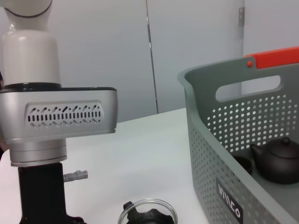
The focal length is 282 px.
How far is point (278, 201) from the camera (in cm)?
41.4
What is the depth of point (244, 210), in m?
0.264
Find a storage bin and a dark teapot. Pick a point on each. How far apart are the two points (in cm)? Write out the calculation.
Storage bin: at (219, 154), depth ≈ 27.6 cm
Dark teapot: at (275, 161), depth ≈ 43.1 cm
Offset across the image ≈ 12.5 cm
Depth offset = 43.1 - 27.6 = 15.5 cm
Straight-line distance = √(offset across the image² + depth offset²) = √(12.5² + 15.5²) = 19.9 cm
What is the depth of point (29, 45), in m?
0.278
